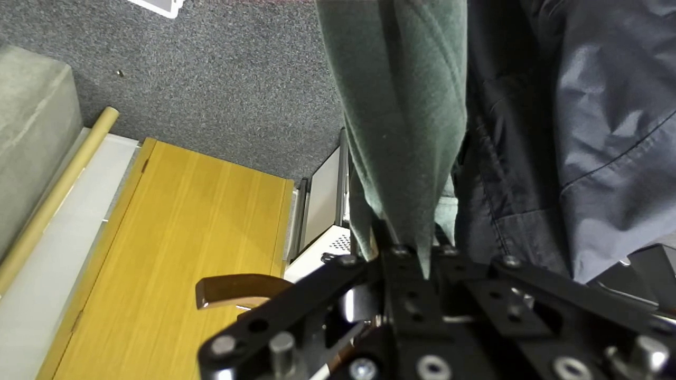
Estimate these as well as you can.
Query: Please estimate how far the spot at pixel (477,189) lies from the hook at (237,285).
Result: 19.7cm.
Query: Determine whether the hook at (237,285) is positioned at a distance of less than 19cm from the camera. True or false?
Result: False.
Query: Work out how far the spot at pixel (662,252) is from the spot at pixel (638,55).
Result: 327.9cm.
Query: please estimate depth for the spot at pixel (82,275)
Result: 185.1cm.
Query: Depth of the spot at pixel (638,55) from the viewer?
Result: 23.3cm.
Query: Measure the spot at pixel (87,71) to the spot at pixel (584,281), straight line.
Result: 236.8cm.
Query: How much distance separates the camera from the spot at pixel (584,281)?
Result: 25.6cm.
